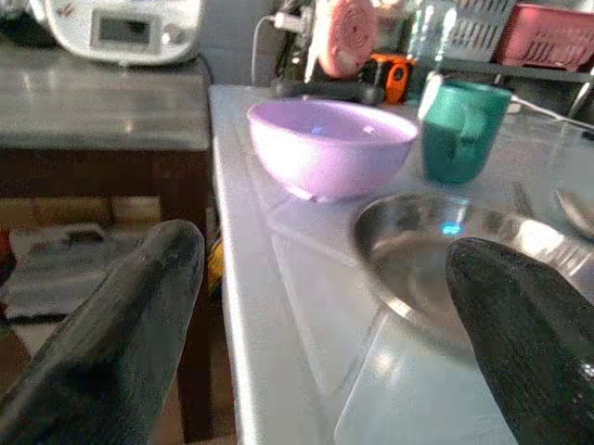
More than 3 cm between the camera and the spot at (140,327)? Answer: yep
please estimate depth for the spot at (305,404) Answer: approximately 15.5 cm
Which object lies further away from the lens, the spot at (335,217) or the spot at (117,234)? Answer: the spot at (117,234)
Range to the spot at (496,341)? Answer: approximately 7.7 cm
